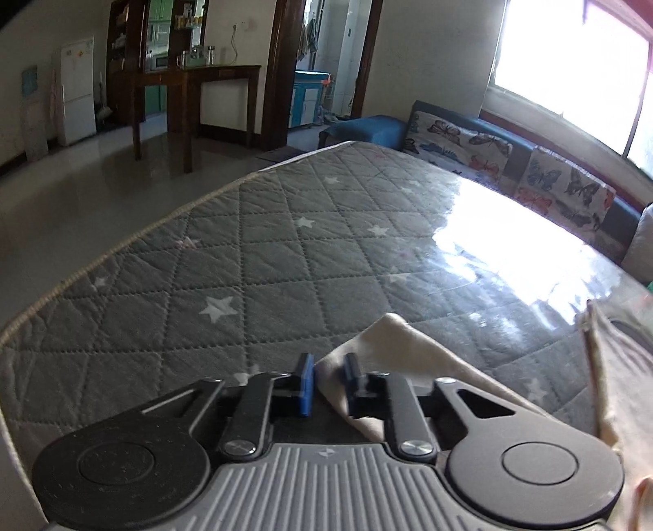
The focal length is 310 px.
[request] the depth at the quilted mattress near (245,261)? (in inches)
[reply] about 9.7 in
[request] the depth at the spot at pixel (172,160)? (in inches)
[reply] about 83.7 in
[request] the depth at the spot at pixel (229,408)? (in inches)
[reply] about 3.4 in
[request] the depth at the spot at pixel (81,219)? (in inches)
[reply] about 55.6 in
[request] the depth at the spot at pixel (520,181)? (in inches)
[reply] about 56.7 in
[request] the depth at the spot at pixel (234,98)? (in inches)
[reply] about 86.9 in
